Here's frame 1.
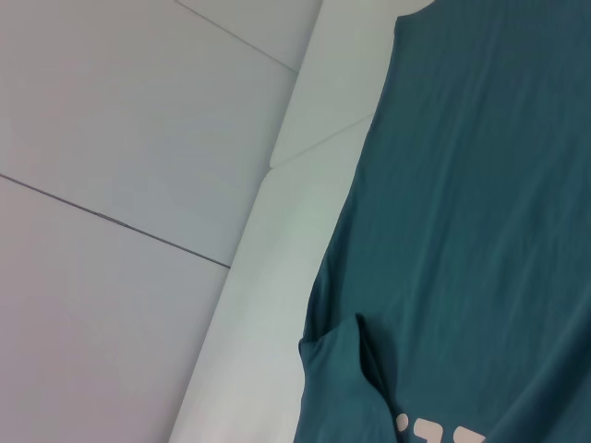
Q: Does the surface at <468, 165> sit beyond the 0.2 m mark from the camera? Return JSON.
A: {"answer": true}
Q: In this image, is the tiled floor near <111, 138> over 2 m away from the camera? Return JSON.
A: {"answer": false}
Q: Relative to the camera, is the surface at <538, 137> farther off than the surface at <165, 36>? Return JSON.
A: {"answer": false}
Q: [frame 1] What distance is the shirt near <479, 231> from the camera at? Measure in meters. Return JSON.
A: {"answer_m": 0.424}
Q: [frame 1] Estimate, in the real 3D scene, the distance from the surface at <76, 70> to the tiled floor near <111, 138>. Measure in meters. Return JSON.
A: {"answer_m": 0.122}
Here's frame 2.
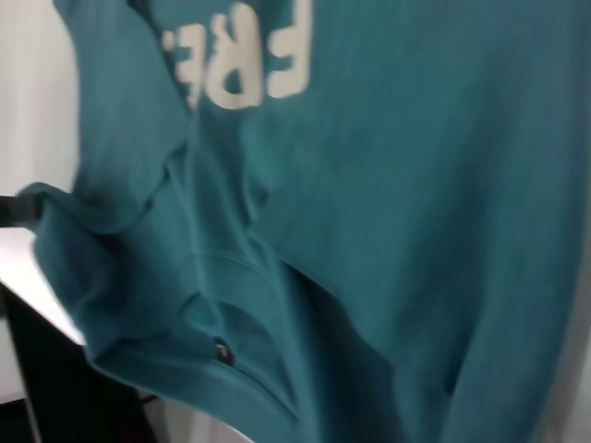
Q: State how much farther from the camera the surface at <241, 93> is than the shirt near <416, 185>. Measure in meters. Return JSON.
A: {"answer_m": 0.086}
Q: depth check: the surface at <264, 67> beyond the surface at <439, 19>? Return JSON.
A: {"answer": true}
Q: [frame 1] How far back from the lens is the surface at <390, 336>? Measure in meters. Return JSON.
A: {"answer_m": 0.472}
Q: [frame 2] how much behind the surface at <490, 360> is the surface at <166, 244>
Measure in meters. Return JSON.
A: {"answer_m": 0.180}
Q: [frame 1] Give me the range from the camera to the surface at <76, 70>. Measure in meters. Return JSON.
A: {"answer_m": 0.931}
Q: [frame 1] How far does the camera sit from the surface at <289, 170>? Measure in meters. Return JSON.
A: {"answer_m": 0.911}
